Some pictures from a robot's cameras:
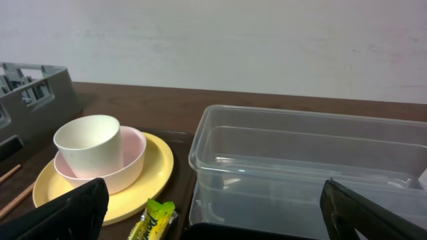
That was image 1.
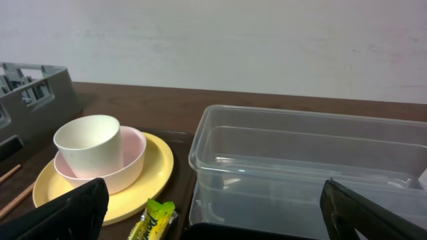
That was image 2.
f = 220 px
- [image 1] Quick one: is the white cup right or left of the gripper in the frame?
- Left.
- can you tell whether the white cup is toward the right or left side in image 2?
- Left.
